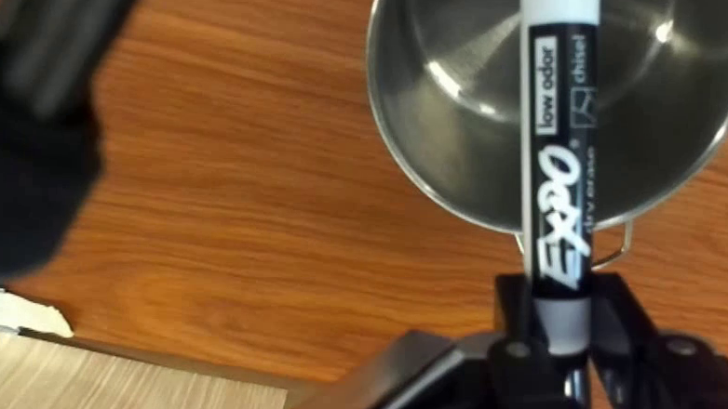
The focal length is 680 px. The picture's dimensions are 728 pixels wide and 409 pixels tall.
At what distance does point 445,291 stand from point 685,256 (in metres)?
0.101

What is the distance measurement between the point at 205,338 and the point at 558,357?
0.711 ft

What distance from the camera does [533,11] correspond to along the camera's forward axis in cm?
14.7

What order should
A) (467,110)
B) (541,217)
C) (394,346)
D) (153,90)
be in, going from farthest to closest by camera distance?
(153,90) → (467,110) → (541,217) → (394,346)

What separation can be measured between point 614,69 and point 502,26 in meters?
0.041

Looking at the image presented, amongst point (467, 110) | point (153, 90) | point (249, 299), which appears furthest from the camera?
point (249, 299)

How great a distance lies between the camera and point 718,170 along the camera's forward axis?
0.243 meters

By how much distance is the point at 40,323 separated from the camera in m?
0.337

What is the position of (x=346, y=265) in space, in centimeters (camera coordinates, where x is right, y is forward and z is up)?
(-0.7, 29.2, -2.6)

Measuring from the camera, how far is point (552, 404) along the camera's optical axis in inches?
3.85

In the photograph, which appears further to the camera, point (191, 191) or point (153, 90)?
point (191, 191)

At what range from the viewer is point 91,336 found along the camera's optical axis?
13.33 inches

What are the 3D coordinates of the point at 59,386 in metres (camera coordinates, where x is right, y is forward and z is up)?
(-0.137, 0.327, -0.083)

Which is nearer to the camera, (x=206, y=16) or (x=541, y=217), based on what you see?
(x=541, y=217)

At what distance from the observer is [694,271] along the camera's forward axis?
0.267m

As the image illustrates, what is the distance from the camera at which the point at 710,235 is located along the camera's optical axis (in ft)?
0.843

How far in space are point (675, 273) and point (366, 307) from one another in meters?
0.133

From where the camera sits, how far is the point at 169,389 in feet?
1.086

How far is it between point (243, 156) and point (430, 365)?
17.2 cm

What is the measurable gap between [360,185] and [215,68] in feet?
0.220

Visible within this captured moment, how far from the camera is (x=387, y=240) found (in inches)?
11.11

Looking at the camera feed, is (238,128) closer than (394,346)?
No

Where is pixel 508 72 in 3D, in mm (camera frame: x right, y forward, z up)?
(49, 230, 45)
